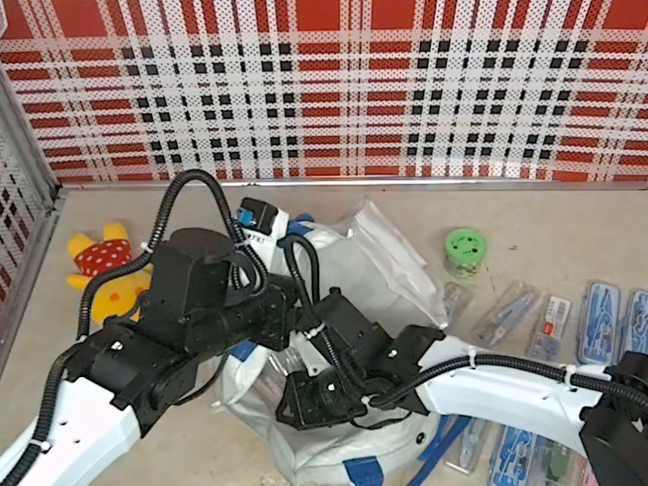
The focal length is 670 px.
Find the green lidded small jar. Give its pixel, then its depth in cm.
(465, 247), 108.3 cm
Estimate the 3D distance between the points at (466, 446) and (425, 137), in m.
0.574
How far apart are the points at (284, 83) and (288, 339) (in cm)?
58.5
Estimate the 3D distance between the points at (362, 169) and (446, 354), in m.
0.703
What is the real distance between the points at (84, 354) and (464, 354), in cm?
33.3
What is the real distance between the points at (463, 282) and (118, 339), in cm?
67.4
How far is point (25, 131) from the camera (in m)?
1.156
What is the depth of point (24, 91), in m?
1.110
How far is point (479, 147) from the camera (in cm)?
124.8
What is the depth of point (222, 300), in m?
0.592
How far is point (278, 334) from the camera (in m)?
0.661
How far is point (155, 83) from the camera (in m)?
1.117
